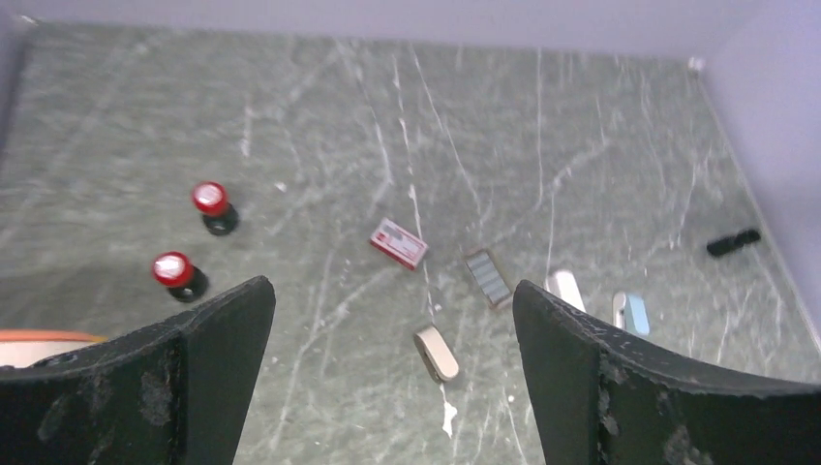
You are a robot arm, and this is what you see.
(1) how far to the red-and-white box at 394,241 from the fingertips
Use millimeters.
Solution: 394mm
